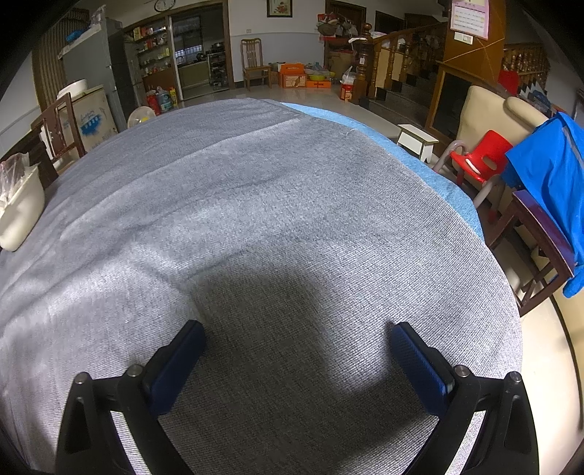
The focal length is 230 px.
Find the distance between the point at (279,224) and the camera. 6.4 inches.
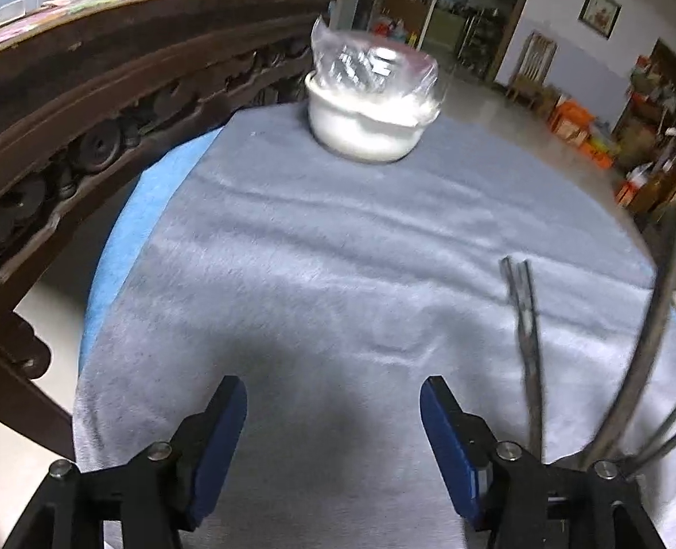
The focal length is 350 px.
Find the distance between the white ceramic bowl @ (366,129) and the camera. 15.7 inches.
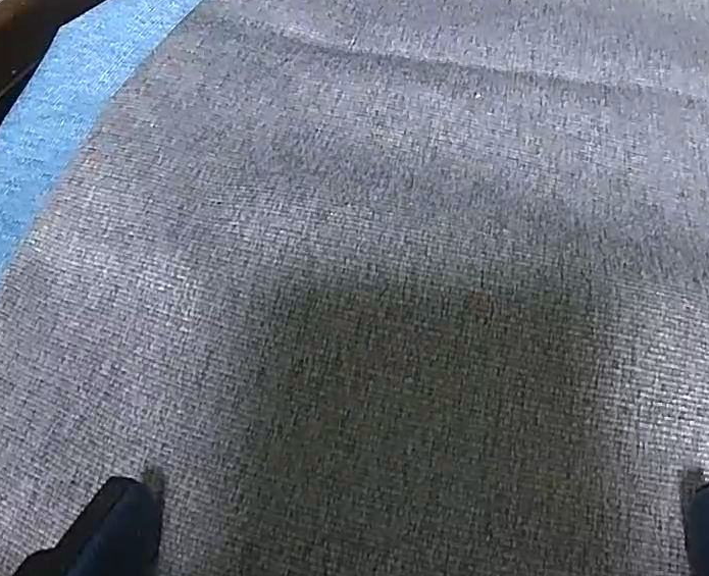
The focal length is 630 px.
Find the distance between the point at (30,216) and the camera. 6.3 inches.
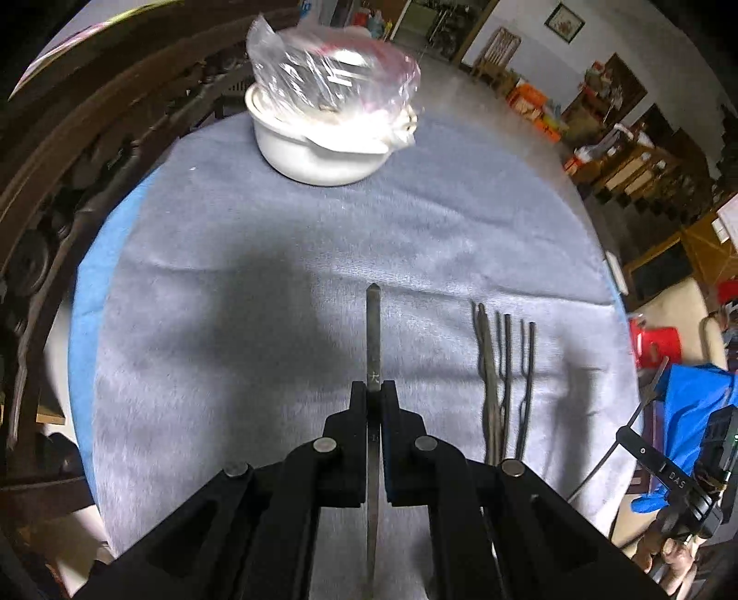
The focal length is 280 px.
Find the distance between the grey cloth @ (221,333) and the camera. 7.9 inches.
